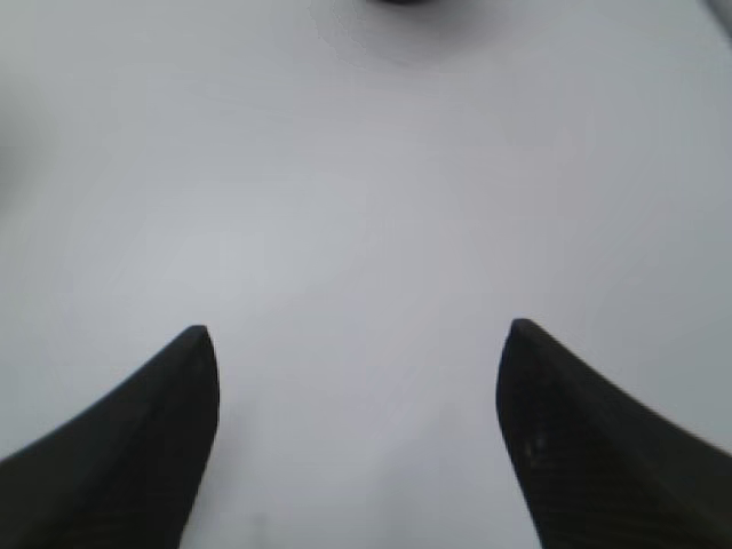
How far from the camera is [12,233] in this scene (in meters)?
0.172

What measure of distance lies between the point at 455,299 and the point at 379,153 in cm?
6.2

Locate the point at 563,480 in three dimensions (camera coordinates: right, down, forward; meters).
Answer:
(0.032, 0.037, 0.093)

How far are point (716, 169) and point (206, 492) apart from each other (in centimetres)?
24.9

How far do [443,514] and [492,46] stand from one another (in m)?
0.185

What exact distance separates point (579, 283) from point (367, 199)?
0.091 metres

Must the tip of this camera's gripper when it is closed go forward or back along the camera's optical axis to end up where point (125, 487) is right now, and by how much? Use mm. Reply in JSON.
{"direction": "back", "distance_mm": 47}

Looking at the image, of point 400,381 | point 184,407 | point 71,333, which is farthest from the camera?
point 400,381

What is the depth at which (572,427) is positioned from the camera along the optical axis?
8.9 centimetres

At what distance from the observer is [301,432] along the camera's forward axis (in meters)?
0.181

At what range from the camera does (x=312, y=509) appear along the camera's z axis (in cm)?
17.7

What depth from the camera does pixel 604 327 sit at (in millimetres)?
222

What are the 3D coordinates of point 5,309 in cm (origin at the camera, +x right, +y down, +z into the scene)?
(-10.7, 1.6, 16.7)

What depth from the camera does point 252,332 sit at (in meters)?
0.184

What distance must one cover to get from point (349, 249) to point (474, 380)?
6.5cm

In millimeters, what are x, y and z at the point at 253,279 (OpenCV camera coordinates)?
(-39, 9, 189)

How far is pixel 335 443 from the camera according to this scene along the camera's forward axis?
0.602 ft

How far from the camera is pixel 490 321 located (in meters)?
0.209

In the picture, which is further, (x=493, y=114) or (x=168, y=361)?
(x=493, y=114)

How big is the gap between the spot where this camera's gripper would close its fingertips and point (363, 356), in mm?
72

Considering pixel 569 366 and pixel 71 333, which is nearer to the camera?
pixel 569 366

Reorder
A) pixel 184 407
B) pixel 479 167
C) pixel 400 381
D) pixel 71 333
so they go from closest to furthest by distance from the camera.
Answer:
pixel 184 407 → pixel 71 333 → pixel 400 381 → pixel 479 167

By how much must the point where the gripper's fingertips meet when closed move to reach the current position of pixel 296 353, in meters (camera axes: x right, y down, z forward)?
(-0.023, 0.008, 0.065)

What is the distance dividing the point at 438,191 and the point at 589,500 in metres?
0.145

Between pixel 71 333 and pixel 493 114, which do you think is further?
pixel 493 114

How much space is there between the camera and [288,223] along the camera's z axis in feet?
0.644

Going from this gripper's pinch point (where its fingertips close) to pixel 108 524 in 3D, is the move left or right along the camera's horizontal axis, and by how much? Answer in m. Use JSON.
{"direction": "left", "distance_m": 0.031}
